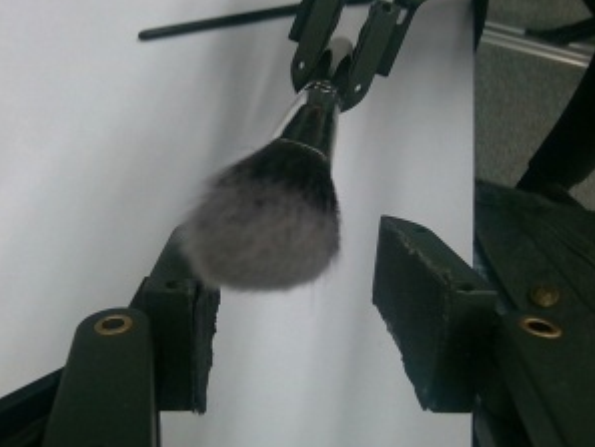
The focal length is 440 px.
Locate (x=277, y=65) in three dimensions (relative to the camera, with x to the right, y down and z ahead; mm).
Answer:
(-13, -100, 274)

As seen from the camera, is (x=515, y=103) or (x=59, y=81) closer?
(x=59, y=81)

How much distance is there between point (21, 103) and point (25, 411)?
9.14 inches

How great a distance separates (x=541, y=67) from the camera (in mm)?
1232

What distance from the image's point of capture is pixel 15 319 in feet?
0.609

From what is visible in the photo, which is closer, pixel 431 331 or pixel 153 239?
pixel 431 331

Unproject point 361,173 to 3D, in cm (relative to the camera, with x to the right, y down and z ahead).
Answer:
(3.5, -2.8, 24.9)

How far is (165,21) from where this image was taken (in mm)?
277

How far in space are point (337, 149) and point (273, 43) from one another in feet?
0.290

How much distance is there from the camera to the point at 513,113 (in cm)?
114.2

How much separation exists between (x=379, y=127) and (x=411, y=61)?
6.3cm

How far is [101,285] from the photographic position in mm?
199

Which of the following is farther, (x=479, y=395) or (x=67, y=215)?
(x=67, y=215)

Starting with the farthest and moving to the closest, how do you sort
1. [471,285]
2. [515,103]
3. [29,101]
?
[515,103]
[29,101]
[471,285]

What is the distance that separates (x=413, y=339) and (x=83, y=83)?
242 millimetres

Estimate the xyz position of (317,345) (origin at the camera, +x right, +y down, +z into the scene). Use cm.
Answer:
(0.9, 5.7, 20.4)

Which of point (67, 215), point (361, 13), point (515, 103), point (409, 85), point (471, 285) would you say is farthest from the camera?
point (515, 103)

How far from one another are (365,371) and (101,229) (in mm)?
145

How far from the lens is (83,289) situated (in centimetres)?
19.6

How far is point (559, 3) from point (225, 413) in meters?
1.597

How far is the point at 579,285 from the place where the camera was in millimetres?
310

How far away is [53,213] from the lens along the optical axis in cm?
21.0

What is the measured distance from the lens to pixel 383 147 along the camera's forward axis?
25.9 cm
